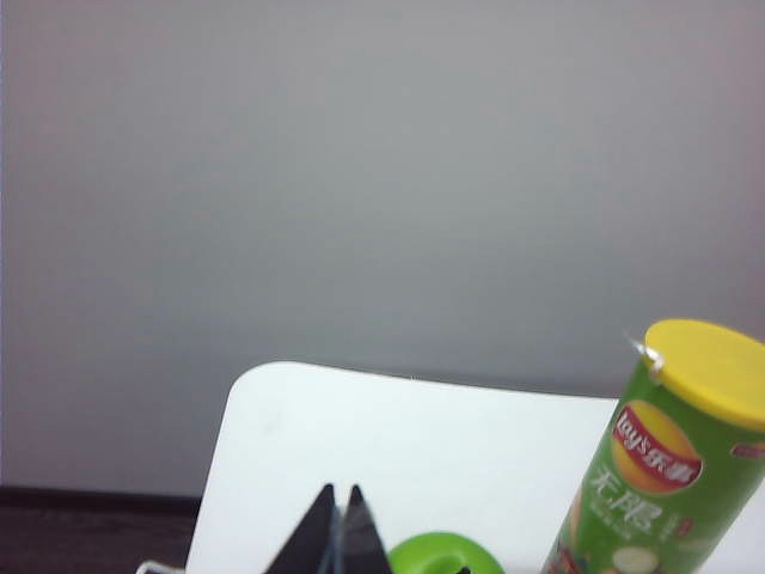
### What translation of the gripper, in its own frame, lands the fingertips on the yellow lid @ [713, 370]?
It's 14.4 cm right, 6.3 cm down and 12.2 cm forward in the gripper's frame.

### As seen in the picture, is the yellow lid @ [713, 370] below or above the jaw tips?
The yellow lid @ [713, 370] appears above the jaw tips in the picture.

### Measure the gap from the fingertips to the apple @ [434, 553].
22.1 cm from the fingertips.

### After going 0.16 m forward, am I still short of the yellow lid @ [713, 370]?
no

